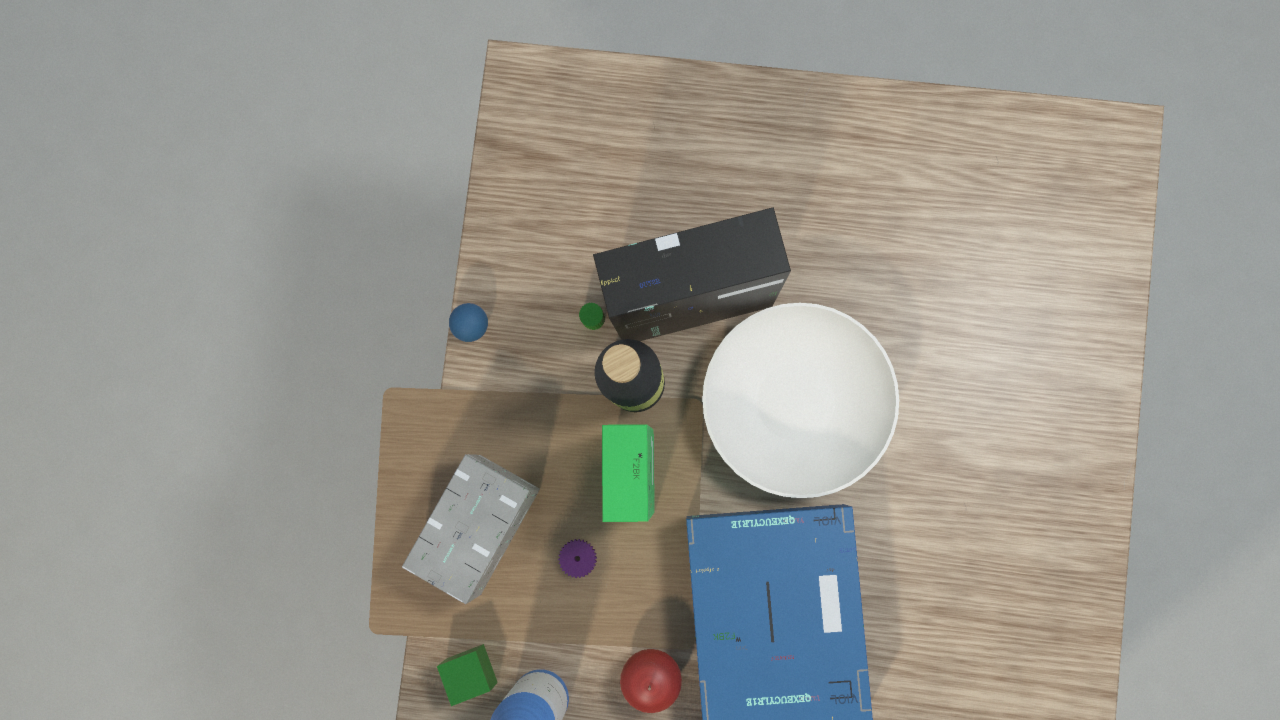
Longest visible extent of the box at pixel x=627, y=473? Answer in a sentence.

Measured end to end, the box at pixel x=627, y=473 is approximately 8.3 cm.

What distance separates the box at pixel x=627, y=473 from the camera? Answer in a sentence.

From the viewpoint of this photo, the box at pixel x=627, y=473 is 93.1 cm away.

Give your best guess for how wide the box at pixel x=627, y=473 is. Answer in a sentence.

The box at pixel x=627, y=473 has a width of 4.4 cm.

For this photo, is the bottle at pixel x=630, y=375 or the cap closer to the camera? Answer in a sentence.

Comparing how far the bottle at pixel x=630, y=375 and the cap are from the camera, the nearer is the bottle.

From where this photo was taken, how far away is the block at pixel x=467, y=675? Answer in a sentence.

The camera's distance to the block at pixel x=467, y=675 comes out to 104.7 cm.

